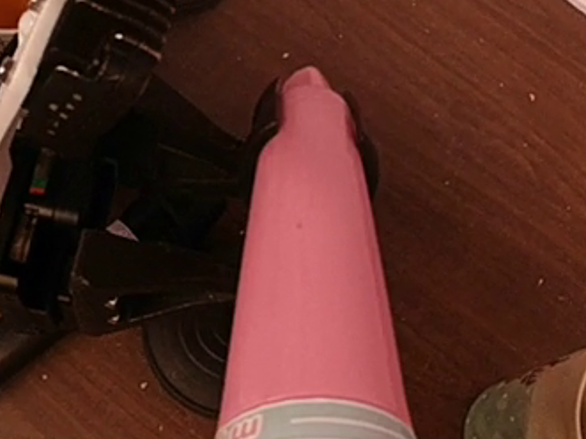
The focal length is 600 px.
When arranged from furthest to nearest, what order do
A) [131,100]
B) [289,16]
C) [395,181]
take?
[289,16], [395,181], [131,100]

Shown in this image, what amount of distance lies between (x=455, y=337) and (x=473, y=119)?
184 millimetres

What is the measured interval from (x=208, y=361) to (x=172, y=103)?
0.19 m

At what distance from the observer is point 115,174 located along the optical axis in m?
0.23

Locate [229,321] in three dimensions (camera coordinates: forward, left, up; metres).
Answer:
(0.364, 0.039, -0.062)

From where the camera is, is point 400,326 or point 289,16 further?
point 289,16

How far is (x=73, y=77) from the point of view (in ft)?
0.41

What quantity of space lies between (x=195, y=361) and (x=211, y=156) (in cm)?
16.8

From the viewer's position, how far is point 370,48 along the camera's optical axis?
0.48 metres

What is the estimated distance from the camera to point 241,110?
433mm

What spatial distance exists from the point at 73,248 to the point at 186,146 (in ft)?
0.19

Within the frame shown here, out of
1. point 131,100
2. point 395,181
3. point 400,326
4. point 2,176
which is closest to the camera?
point 131,100

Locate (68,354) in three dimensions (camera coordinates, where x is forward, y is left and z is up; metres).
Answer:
(0.347, 0.138, -0.085)

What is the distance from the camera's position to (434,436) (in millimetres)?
377

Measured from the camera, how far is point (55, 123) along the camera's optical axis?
5.57 inches

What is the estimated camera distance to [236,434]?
3.89 inches

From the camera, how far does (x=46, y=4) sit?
122 mm

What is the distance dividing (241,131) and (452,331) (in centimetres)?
20.6

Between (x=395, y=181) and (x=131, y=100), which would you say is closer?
(x=131, y=100)

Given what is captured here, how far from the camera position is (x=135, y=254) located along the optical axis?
7.52 inches

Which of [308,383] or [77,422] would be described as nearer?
[308,383]

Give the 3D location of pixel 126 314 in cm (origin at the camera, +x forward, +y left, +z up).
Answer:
(21.7, 6.2, -3.6)

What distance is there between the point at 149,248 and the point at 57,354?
0.638ft
